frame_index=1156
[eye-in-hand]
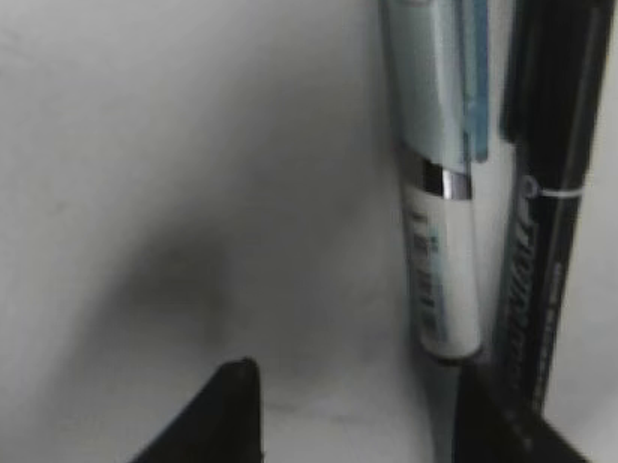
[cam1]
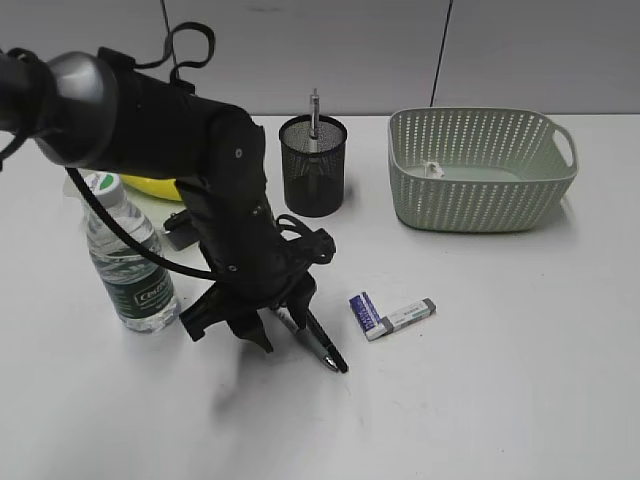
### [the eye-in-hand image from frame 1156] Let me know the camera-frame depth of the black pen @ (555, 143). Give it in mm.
119 mm

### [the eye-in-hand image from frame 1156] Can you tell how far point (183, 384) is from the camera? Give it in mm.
141 mm

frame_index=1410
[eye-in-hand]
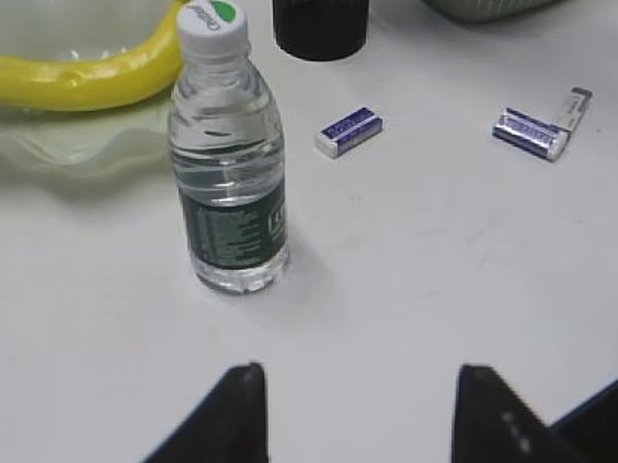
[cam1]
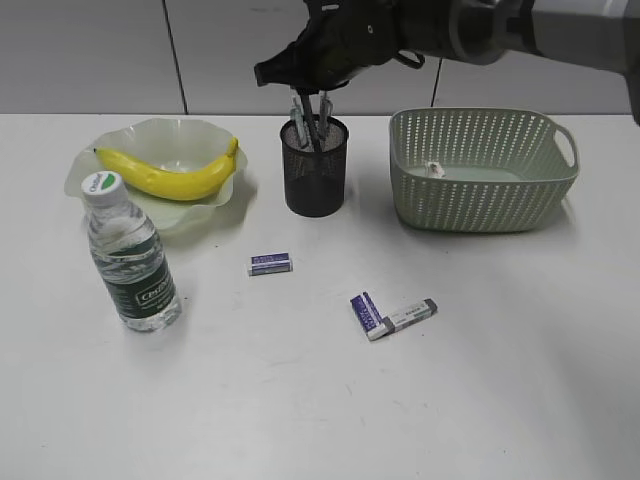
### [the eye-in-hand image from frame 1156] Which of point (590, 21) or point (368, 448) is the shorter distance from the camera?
Point (590, 21)

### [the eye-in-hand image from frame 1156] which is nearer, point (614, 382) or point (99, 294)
Point (99, 294)

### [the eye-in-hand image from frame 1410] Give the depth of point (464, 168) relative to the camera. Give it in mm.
510 mm

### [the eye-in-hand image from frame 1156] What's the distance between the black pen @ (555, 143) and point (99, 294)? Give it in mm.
82 mm

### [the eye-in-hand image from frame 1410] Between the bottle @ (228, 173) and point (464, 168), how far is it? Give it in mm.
207 mm

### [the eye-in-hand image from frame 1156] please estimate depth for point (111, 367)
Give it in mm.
138 mm

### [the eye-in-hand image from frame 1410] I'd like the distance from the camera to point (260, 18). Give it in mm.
637 mm

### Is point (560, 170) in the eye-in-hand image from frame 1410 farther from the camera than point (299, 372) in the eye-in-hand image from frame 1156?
Yes

